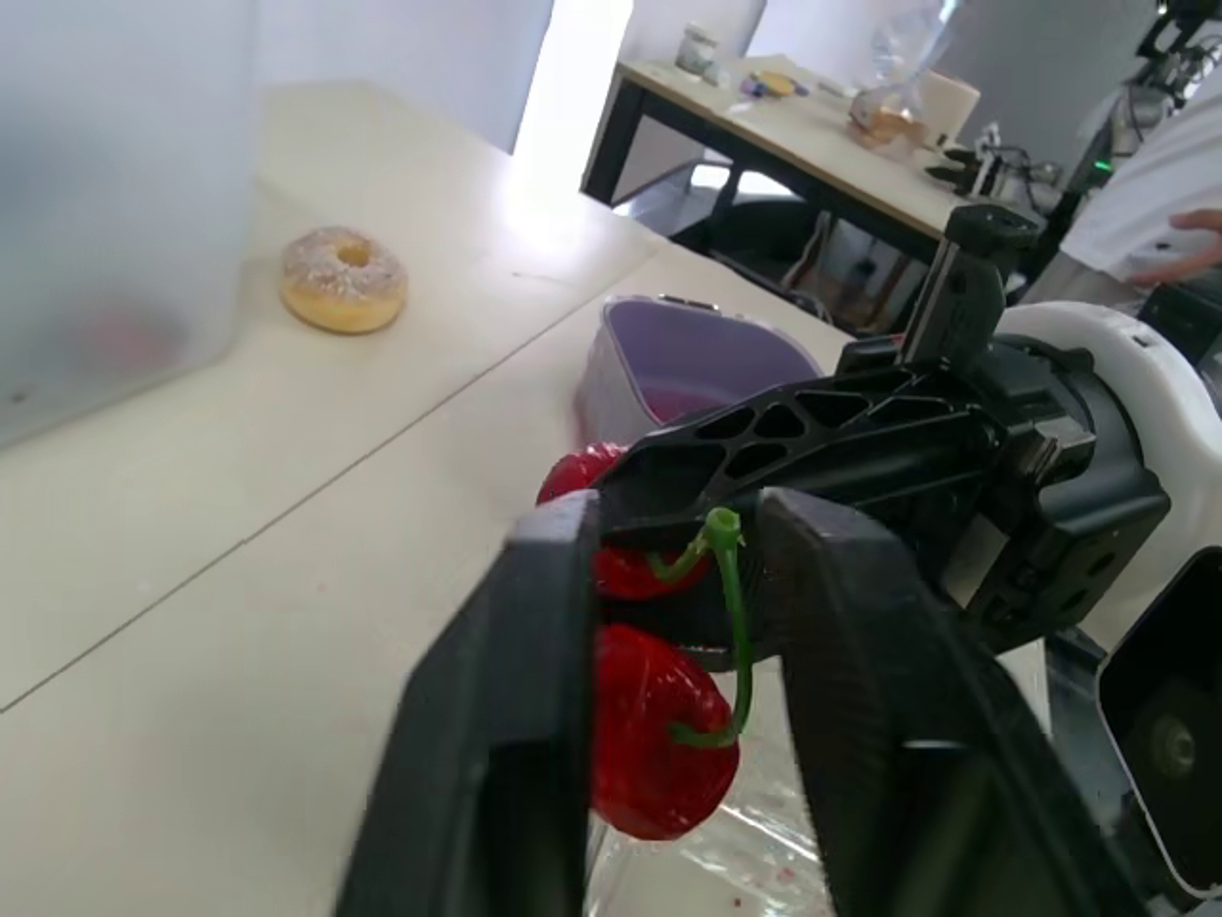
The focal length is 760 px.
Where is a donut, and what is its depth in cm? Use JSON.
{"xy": [340, 281], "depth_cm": 44.1}
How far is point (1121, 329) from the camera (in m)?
0.143
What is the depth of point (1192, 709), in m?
0.114
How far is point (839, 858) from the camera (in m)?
0.069
